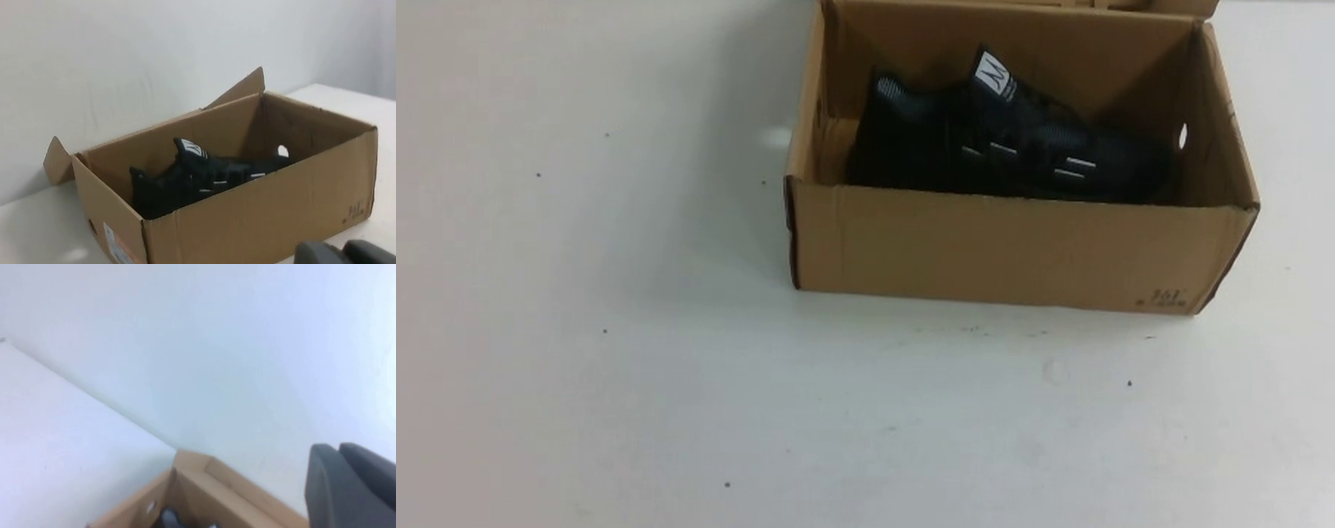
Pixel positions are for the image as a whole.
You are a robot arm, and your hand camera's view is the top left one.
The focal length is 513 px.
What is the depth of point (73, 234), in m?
0.740
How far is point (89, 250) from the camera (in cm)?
69.9
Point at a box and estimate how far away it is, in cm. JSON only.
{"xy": [250, 223], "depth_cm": 57.1}
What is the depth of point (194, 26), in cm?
93.1
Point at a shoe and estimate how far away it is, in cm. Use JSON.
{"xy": [199, 180], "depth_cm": 66.4}
